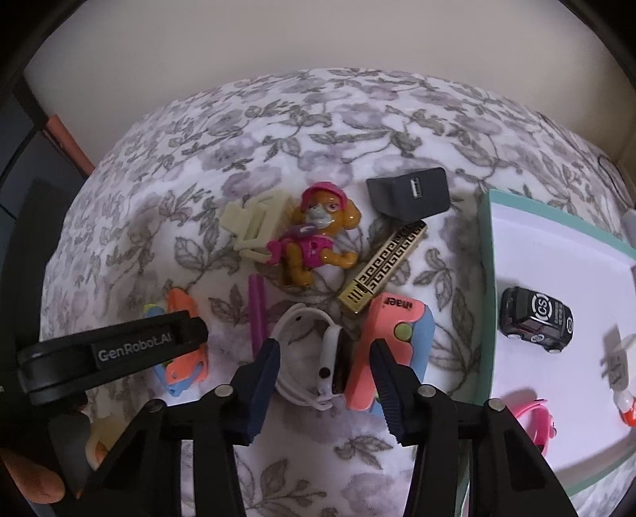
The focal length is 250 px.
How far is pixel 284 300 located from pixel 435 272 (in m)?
0.105

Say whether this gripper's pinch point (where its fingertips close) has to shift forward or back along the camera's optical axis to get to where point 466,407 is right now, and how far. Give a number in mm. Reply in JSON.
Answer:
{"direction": "back", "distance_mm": 61}

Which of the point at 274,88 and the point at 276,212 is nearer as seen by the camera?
the point at 276,212

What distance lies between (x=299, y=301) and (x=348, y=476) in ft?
0.395

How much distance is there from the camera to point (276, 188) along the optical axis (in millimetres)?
208

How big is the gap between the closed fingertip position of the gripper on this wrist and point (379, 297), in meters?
0.041

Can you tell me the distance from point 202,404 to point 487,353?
0.143 metres

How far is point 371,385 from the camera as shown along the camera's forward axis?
118mm

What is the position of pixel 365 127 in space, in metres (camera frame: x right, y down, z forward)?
(0.046, -0.162, 0.222)

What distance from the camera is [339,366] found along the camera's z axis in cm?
11.8

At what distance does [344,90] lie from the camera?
0.895ft

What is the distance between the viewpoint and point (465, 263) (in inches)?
6.05

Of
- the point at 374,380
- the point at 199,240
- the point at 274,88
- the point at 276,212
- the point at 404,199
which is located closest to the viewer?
the point at 374,380

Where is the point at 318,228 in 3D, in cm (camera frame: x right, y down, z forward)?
(-0.2, -3.2, 15.3)

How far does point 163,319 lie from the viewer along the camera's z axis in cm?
9.2

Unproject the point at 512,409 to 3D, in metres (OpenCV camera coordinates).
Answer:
(0.124, 0.085, 0.106)

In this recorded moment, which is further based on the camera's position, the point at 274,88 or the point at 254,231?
the point at 274,88

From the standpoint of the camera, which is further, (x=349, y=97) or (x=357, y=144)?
(x=349, y=97)

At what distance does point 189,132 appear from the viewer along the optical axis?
30.4 cm

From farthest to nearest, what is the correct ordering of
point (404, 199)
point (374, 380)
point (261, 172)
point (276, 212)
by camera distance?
point (261, 172) → point (276, 212) → point (404, 199) → point (374, 380)

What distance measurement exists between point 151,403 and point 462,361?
164mm

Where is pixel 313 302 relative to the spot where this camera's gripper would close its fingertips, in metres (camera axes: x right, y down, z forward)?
(-0.007, -0.021, 0.031)

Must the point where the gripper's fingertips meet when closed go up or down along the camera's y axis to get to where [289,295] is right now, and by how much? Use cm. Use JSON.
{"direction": "up", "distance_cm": 2.6}

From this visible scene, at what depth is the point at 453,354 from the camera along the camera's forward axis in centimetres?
13.3

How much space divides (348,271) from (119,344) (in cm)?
14.0

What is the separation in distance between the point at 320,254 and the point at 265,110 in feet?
0.880

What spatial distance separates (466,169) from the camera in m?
0.185
